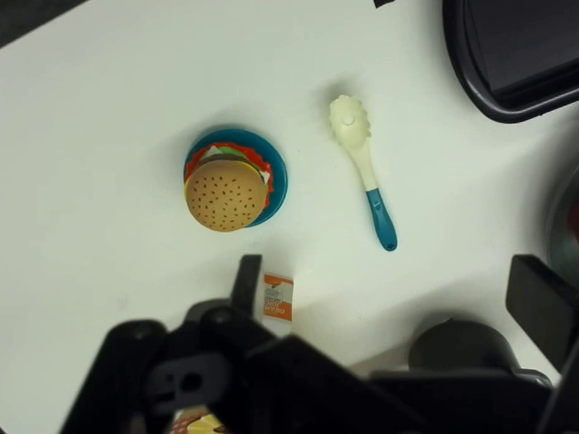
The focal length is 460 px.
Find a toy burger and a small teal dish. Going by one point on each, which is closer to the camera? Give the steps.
Toy burger: at (234, 169), depth: about 37.7 cm
Small teal dish: at (237, 136), depth: about 41.5 cm
Depths: 37.7 < 41.5
Closer: toy burger
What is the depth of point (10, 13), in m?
1.159
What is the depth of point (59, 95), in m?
0.418
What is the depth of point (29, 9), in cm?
115.1
